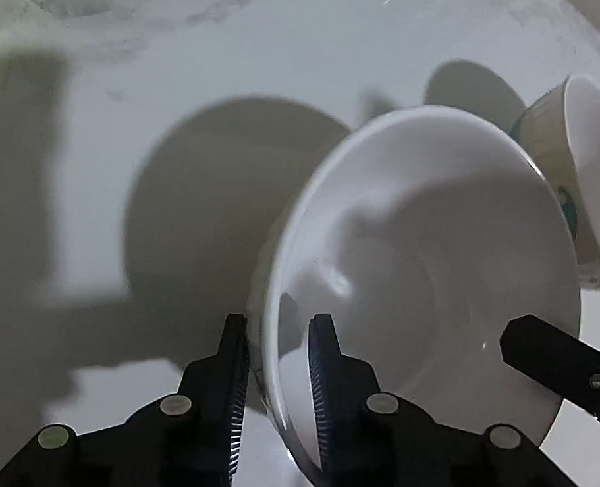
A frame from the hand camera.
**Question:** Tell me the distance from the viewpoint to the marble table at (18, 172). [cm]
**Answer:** 12 cm

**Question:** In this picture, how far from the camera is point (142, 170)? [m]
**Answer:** 0.14 m

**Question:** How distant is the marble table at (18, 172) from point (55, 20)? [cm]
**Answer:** 7 cm

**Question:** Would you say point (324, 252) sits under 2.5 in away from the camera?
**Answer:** no

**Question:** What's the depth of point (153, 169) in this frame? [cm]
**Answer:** 14 cm

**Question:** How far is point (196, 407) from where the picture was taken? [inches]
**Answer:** 3 in

